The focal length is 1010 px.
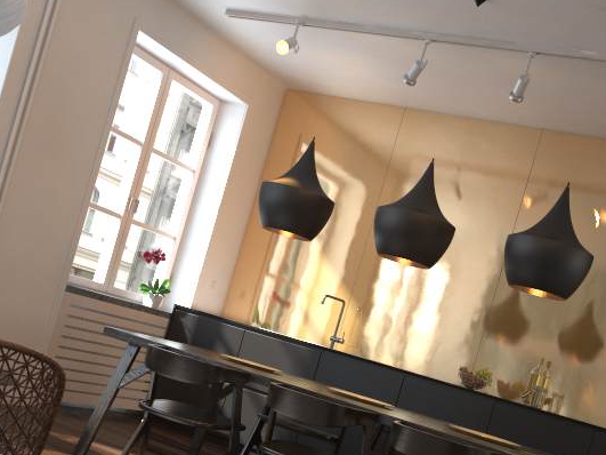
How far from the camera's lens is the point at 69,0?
603cm

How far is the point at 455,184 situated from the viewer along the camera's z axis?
746 cm

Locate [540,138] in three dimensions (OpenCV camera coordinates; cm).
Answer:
(167, -61, 726)

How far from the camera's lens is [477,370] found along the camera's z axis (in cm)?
657

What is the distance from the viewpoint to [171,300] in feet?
25.5

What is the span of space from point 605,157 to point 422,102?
4.45 ft

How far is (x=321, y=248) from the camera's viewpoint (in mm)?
7825

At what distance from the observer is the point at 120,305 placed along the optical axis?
6940mm

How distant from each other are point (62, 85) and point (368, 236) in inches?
104

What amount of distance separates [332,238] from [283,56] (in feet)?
4.60

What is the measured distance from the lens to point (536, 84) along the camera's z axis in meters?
6.34

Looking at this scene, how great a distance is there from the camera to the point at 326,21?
633cm

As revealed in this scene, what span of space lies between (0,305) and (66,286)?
1.82 ft

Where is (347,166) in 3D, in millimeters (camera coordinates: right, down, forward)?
(341, -461, 7885)

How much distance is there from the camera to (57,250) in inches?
248

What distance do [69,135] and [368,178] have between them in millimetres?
2478

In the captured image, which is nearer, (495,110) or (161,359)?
(161,359)

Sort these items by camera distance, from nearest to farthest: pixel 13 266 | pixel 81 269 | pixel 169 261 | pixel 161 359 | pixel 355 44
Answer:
pixel 161 359 → pixel 13 266 → pixel 355 44 → pixel 169 261 → pixel 81 269

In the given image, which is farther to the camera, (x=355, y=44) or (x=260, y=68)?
(x=260, y=68)

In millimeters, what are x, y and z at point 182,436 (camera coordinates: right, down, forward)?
(-858, 1470, 7020)

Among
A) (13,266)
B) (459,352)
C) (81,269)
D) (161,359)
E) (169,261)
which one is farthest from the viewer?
(81,269)

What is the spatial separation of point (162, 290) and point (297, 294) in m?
1.08

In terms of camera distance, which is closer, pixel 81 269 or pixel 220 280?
pixel 220 280
